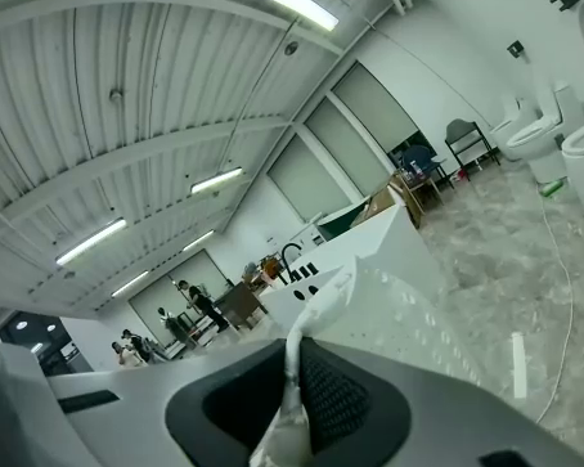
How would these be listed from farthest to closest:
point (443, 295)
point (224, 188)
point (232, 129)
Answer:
point (224, 188)
point (232, 129)
point (443, 295)

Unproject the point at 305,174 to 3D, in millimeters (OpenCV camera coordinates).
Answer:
(319, -1424, 4568)

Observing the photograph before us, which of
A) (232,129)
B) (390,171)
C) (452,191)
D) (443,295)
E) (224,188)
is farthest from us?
(224,188)

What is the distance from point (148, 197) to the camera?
3010mm

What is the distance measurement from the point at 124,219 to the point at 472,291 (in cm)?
398.1

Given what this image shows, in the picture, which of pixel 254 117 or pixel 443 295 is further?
pixel 254 117

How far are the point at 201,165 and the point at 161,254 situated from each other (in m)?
2.976

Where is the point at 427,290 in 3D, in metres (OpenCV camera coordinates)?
(0.911, 0.371, 1.106)

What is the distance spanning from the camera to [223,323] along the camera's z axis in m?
4.572

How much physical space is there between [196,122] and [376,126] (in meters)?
3.036

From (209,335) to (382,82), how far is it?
6884 millimetres

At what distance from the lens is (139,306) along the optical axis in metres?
4.464

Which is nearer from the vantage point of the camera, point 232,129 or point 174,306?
point 232,129

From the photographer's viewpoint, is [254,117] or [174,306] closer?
[254,117]

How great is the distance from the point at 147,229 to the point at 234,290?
2.212 meters

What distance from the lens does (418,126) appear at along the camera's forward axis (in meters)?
2.687

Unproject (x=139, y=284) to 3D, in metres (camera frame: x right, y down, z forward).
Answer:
(-4.307, 1.390, 4.567)

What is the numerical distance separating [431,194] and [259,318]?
3.814 metres

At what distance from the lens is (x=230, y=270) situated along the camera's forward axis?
18.730 feet

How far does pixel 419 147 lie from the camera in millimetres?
2643

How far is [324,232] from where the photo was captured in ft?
14.152

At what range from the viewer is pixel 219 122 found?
279.1 centimetres

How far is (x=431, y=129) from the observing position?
257.4 cm
